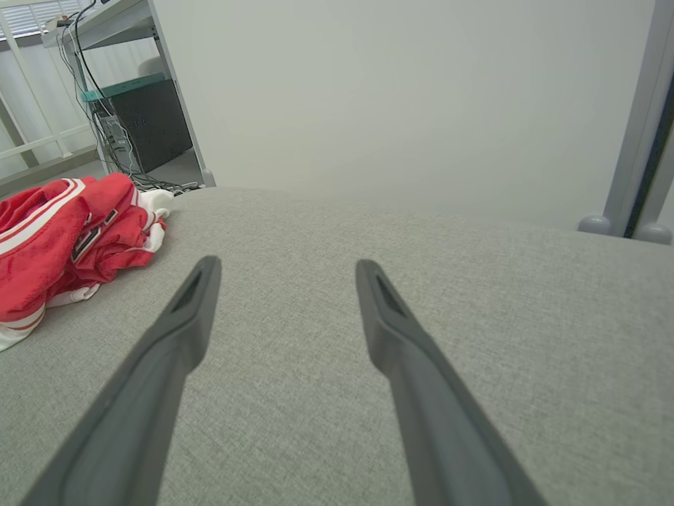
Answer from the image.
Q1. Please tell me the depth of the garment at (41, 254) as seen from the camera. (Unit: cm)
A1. 27.1cm

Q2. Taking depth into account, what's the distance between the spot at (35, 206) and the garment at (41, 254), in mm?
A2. 62mm

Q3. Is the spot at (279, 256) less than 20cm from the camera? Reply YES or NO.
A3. NO

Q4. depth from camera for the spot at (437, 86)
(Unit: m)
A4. 0.581m

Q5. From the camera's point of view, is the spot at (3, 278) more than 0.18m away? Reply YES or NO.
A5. YES

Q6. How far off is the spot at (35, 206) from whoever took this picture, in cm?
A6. 29.6cm

